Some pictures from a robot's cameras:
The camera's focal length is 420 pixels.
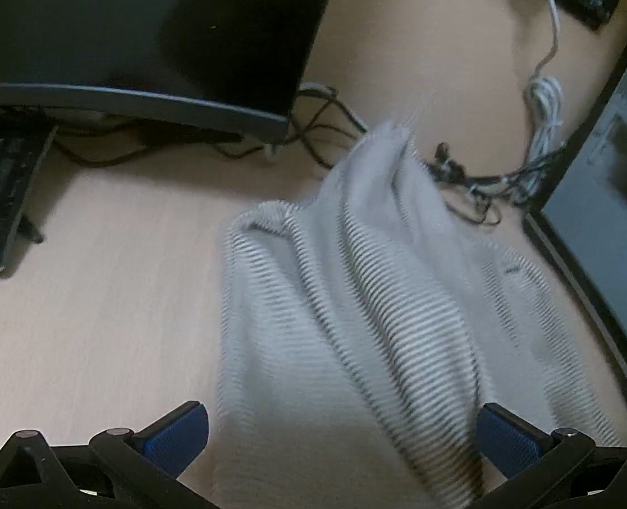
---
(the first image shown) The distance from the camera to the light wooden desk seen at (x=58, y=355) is 7.8 inches.
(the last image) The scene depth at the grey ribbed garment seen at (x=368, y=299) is 9.7 inches.
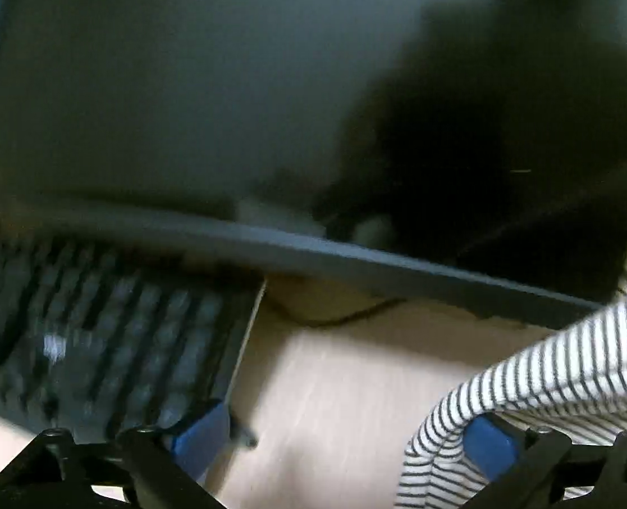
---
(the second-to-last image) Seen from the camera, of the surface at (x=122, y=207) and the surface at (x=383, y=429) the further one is the surface at (x=122, y=207).
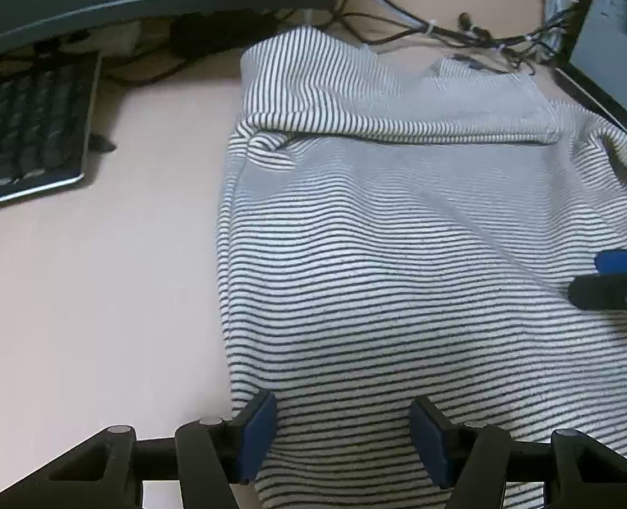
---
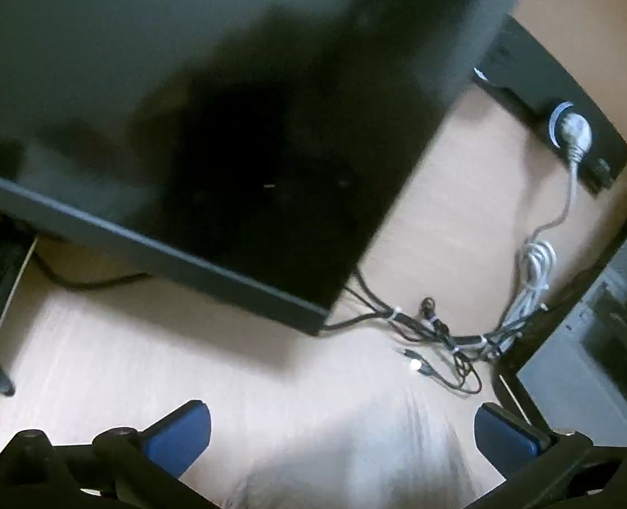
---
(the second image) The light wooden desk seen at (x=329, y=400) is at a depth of 9.1 inches.
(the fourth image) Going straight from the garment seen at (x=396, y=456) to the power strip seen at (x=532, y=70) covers 16.0 inches.
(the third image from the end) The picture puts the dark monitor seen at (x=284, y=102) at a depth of 6.4 inches.
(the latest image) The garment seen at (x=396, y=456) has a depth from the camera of 12.2 inches.
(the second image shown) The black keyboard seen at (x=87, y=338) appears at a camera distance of 7.9 inches.
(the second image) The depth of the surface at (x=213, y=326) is 8.4 inches.
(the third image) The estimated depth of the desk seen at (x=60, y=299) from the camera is 7.3 inches.
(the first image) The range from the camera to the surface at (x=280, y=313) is 9.9 inches.
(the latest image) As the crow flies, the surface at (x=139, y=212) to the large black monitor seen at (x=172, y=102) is 2.2 inches.
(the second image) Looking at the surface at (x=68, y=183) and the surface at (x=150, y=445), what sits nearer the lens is the surface at (x=150, y=445).
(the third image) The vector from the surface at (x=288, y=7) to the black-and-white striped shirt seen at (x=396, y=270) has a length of 7.6 inches.
